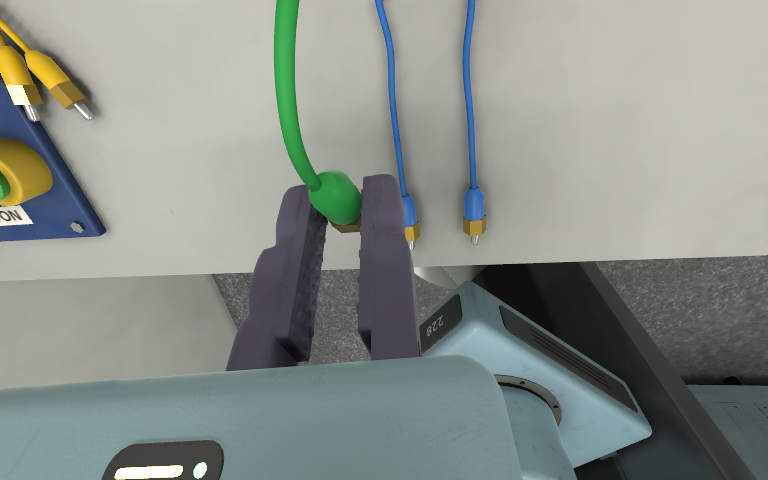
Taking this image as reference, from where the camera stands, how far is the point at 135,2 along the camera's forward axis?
20.0 cm

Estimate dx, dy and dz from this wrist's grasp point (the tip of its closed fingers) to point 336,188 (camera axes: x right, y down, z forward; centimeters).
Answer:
(-0.7, 0.2, -2.4)

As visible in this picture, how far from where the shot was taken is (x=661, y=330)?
1343 mm

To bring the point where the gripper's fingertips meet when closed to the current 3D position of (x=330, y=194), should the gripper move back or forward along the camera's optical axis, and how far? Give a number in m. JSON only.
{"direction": "back", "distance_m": 0.024}

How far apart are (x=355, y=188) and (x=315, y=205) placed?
14mm

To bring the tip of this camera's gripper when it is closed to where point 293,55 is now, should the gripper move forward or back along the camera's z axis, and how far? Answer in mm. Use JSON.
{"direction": "back", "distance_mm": 52}

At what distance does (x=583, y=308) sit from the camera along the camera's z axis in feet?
1.97

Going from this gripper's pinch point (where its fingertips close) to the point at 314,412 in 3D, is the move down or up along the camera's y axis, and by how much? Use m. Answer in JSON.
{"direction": "down", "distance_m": 0.043}

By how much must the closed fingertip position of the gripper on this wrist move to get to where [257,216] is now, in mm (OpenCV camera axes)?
(-95, -3, 153)

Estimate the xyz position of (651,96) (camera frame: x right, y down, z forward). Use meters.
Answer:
(0.159, -0.085, 0.201)

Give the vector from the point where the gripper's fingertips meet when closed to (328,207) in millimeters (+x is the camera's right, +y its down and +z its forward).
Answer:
(-9, 7, -21)

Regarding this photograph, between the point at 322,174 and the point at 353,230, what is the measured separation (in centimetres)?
3.2

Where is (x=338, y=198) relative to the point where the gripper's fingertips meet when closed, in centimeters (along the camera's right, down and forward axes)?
(-0.6, 0.4, -2.2)

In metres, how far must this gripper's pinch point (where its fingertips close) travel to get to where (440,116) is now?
0.13

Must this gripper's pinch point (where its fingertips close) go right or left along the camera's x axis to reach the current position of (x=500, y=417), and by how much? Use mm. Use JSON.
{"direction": "right", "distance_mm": 24}

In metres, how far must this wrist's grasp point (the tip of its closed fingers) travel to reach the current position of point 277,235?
0.03

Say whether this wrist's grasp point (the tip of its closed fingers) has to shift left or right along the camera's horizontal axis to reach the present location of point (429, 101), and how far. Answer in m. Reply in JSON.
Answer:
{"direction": "right", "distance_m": 0.035}

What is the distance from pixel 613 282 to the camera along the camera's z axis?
4.085 feet

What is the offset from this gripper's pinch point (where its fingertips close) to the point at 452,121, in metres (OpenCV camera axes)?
(0.051, -0.061, 0.101)
